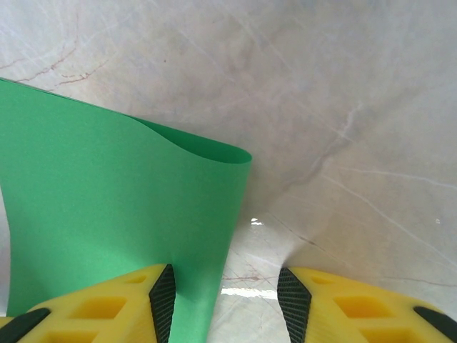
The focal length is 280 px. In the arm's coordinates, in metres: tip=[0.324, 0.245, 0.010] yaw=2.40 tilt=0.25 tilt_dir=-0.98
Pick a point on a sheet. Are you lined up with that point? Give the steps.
Sheet: pixel (108, 201)
Going straight down, the gripper lands at: (230, 274)
Offset right in the picture ≈ -0.041 m
Offset up in the picture ≈ 0.024 m
Picture right, in the arm's axes = (cos(yaw), sin(yaw)) = (cos(2.40), sin(2.40)) = (-0.737, 0.675)
Picture up, in the arm's axes = (-sin(yaw), cos(yaw)) = (-0.675, -0.737)
Move = offset right · picture right + offset up · picture up = -0.041 · (-0.737, 0.675) + 0.024 · (-0.675, -0.737) = (0.014, -0.045) m
New position = tip + move = (0.324, 0.245) + (0.014, -0.045) = (0.338, 0.200) m
Length of the move = √(0.014² + (-0.045)²) = 0.047 m
Lined up (within 0.02 m)? 0.047 ≥ 0.02, so no
